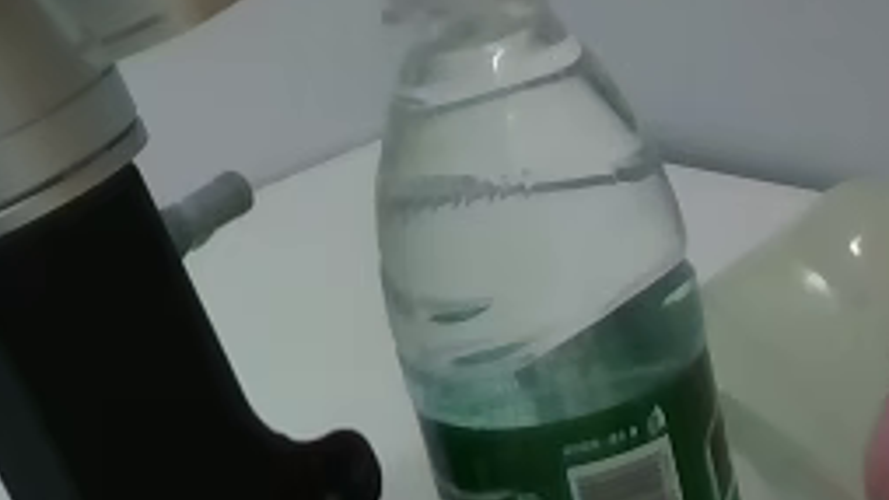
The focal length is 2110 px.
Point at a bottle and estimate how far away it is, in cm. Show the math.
Pixel: (544, 295)
Edge pixels: (399, 362), (695, 288)
Apparent span = sqrt((695 - 399)^2 + (362 - 288)^2) = 305 px
Physical span: about 5.7 cm
Depth = focal length * physical span / apparent span = 2110 * 5.7 / 305 = 39.4 cm
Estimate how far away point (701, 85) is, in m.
0.764
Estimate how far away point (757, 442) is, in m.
0.450
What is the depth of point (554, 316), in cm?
38.8
